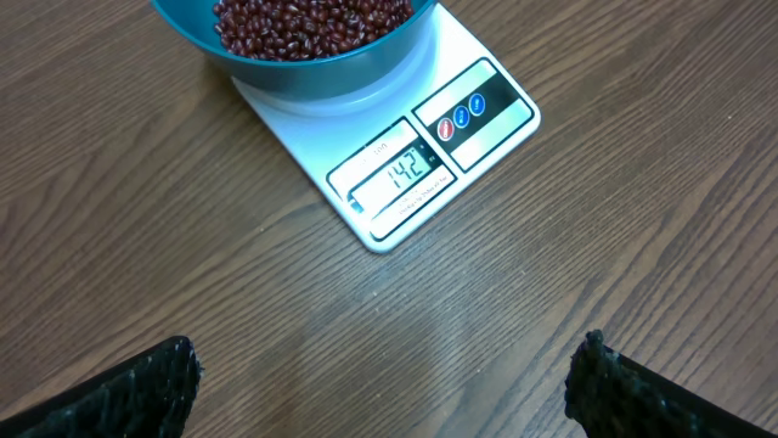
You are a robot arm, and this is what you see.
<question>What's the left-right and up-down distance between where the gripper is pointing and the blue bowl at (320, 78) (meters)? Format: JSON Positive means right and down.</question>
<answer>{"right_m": -0.03, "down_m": -0.05}</answer>
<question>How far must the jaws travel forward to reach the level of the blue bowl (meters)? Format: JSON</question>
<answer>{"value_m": 0.14}</answer>
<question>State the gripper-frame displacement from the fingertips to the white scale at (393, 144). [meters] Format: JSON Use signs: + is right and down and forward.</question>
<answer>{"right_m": 0.00, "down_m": 0.00, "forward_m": 0.18}</answer>
